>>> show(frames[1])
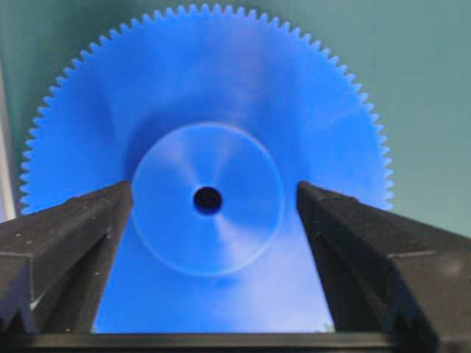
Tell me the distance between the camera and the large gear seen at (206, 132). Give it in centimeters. 19.5 centimetres
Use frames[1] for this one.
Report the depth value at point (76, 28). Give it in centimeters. 20.3 centimetres
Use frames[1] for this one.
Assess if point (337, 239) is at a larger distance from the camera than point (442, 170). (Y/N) N
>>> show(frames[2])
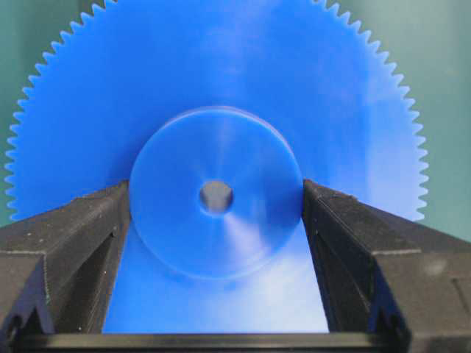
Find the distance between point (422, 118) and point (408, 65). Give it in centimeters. 3.1 centimetres
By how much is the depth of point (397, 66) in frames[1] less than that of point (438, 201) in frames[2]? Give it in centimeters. 4.0 centimetres
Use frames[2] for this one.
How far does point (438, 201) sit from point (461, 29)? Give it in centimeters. 9.4 centimetres
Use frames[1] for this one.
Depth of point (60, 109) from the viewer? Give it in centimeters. 19.6 centimetres
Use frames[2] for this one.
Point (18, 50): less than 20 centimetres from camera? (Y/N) N
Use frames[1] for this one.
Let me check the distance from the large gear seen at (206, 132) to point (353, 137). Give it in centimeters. 6.3 centimetres
